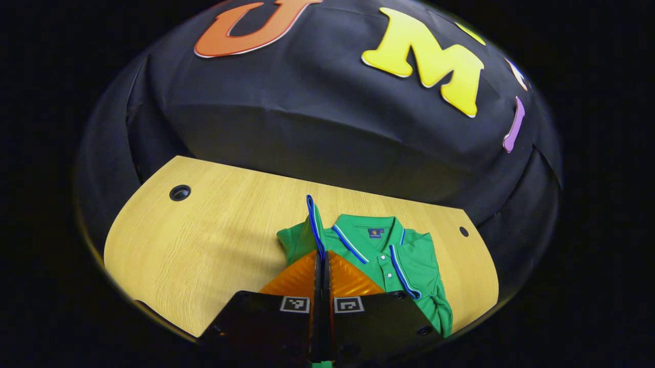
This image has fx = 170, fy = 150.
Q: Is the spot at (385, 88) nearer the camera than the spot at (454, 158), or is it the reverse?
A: spot at (385, 88)
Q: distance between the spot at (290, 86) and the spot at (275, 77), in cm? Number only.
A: 4.1
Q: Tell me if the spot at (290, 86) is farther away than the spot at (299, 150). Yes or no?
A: no
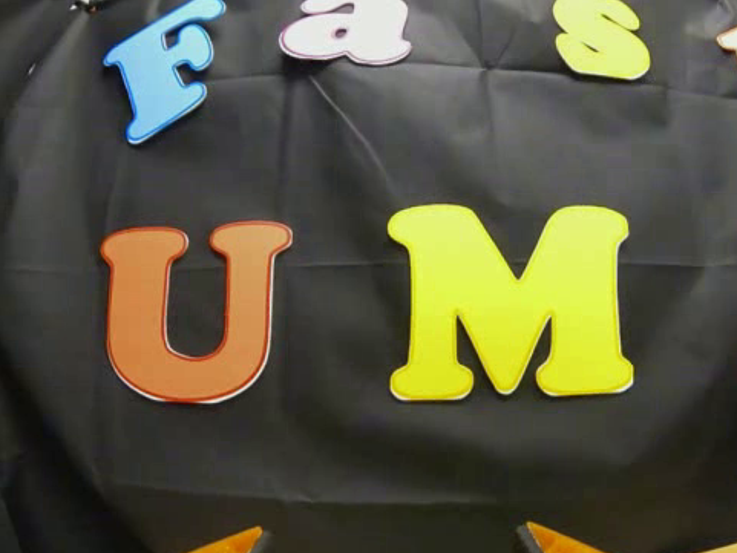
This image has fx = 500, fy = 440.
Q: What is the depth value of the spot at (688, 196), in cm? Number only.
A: 65.8
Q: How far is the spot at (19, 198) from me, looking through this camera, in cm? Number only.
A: 68.8
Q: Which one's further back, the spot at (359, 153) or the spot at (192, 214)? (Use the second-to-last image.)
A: spot at (359, 153)
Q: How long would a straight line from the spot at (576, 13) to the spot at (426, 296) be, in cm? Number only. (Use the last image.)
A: 69.1
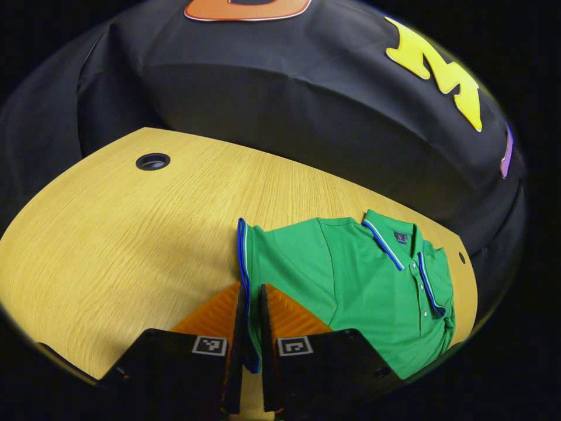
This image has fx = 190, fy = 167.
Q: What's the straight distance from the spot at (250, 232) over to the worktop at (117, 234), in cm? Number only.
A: 12.9
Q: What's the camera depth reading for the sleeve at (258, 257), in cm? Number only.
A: 16.7
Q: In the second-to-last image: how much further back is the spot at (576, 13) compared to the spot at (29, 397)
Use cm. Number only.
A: 10.9
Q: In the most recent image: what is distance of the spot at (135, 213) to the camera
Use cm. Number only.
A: 14.4
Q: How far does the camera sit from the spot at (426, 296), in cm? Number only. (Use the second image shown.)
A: 65.9
